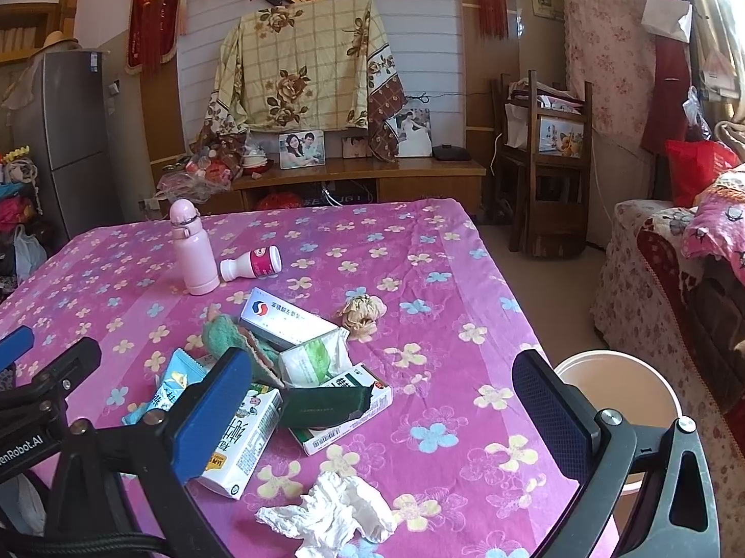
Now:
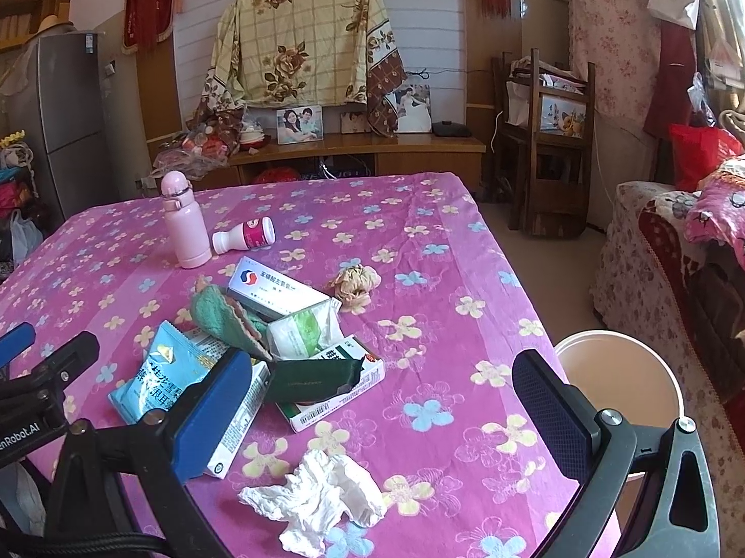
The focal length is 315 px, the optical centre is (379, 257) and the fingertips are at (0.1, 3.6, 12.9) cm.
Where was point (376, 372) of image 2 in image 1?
[384, 398]
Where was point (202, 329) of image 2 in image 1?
[214, 357]
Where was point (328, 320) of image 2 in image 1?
[337, 349]
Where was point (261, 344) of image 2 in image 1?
[274, 372]
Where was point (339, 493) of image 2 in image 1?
[352, 512]
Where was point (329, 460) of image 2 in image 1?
[342, 481]
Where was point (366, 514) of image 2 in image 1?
[377, 530]
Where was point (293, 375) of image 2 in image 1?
[305, 401]
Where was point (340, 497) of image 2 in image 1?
[353, 515]
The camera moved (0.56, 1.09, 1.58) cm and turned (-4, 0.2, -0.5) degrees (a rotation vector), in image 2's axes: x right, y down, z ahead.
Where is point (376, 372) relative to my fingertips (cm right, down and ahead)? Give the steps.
Match in image 1: (384, 398)
Lens distortion: small
With the camera's turn undone = (384, 398) rotated by (4, -0.2, 0.5) degrees = (382, 372)
Parallax in x = 382 - 376 = 6 px, too small to triangulate
Depth by eye ~ 28.2 cm
Right of the camera ~ -0.3 cm
Down from the camera ~ 10.8 cm
Offset = (right, down, depth) - fingertips = (-0.3, 10.8, 28.2) - (0.1, 3.6, 12.9) = (-0.4, 7.2, 15.3) cm
Is that point where the fingertips would close? no
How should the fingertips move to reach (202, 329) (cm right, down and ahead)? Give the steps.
Match in image 1: (214, 357)
Lens distortion: too large to triangulate
Depth by eye ~ 29.9 cm
Right of the camera ~ -19.4 cm
Down from the camera ~ 7.9 cm
Offset = (right, down, depth) - fingertips = (-19.4, 7.9, 29.9) - (0.1, 3.6, 12.9) = (-19.5, 4.3, 17.0) cm
Is that point where the fingertips would close? no
